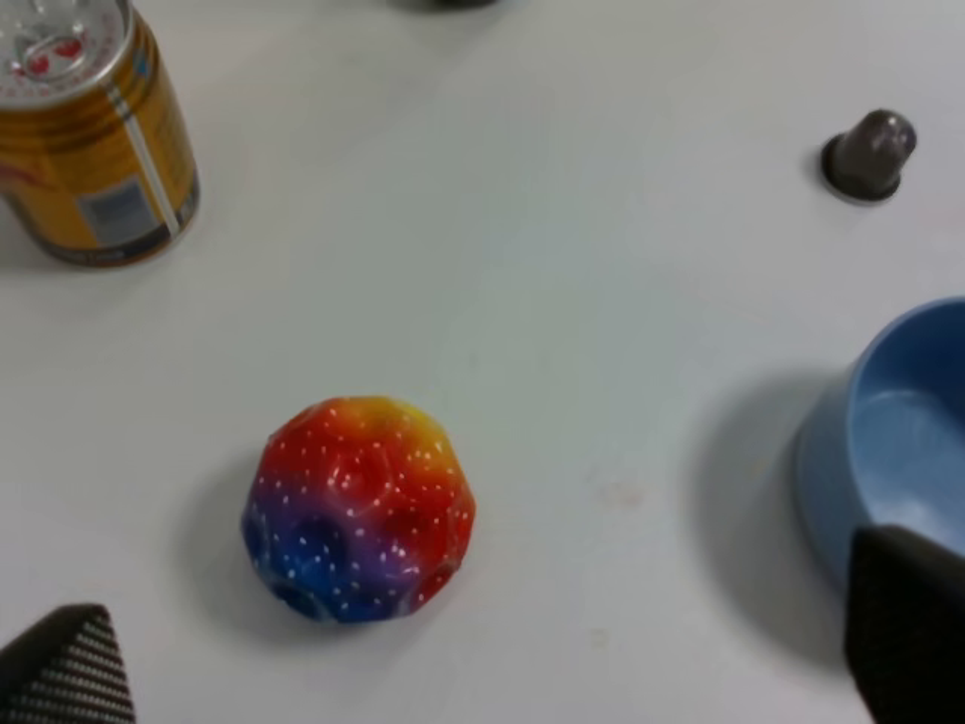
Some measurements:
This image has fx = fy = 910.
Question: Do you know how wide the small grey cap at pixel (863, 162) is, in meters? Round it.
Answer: Somewhere near 0.03 meters.

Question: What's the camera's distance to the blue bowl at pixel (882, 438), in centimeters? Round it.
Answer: Somewhere near 34 centimeters.

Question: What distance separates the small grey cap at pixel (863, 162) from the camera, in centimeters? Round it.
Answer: Somewhere near 38 centimeters.

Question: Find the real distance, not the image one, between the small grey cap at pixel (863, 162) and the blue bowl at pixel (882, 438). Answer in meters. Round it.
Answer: Straight line: 0.12 meters.

